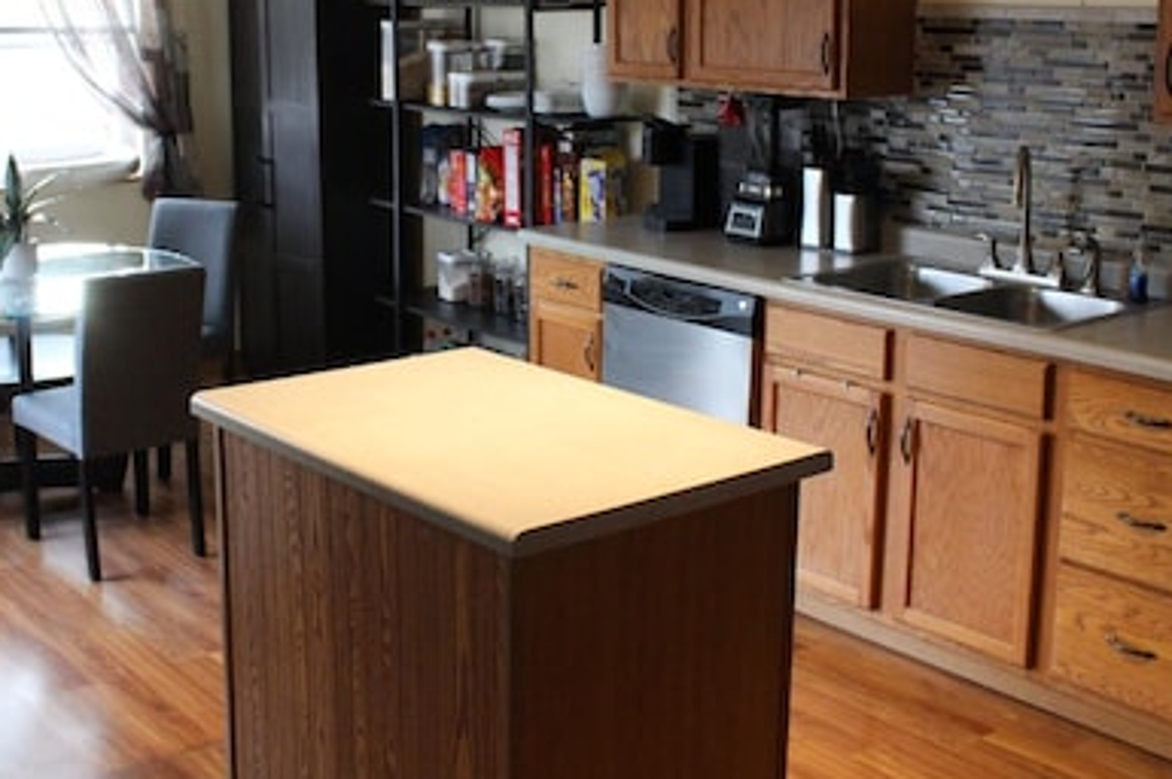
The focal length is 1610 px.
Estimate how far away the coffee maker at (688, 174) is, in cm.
500.8
